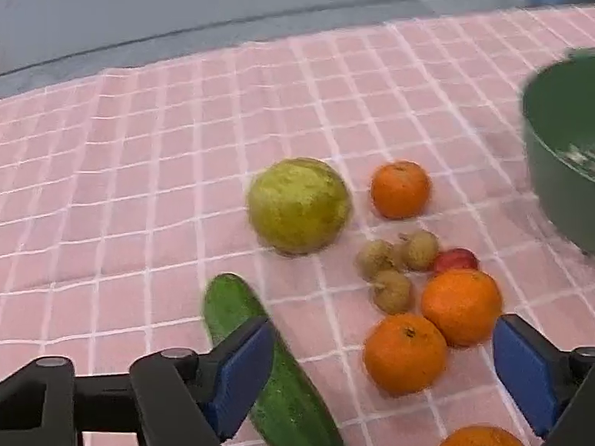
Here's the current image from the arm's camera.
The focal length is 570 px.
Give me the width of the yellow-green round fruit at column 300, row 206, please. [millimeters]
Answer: 64 millimeters.
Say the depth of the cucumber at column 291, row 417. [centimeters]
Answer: 25.0 centimeters.
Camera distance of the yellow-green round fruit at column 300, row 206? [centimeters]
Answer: 34.5 centimeters.
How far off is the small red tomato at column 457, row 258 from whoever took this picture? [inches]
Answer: 13.6 inches.
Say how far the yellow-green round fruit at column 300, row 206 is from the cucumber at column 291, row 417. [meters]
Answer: 0.136 meters.
